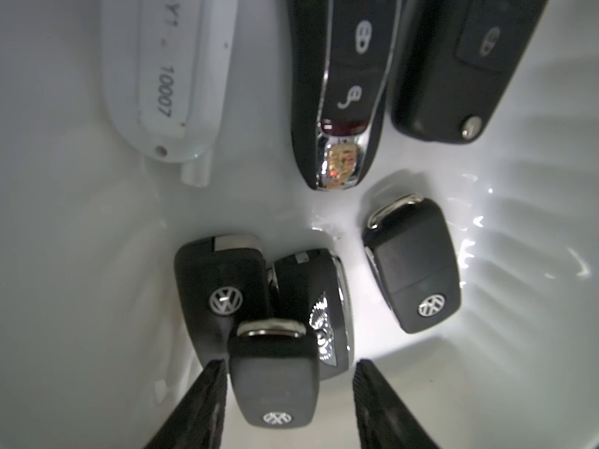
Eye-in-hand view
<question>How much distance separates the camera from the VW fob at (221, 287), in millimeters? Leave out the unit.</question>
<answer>93</answer>
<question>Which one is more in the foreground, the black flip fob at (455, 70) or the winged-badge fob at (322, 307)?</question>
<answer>black flip fob</answer>
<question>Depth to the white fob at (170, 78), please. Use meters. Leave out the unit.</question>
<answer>0.066</answer>
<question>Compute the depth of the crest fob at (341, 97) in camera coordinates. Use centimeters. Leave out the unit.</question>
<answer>7.1</answer>
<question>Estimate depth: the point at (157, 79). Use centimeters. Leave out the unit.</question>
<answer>6.5</answer>
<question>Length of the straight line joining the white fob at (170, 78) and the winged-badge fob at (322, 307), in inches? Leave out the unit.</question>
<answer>3.6</answer>
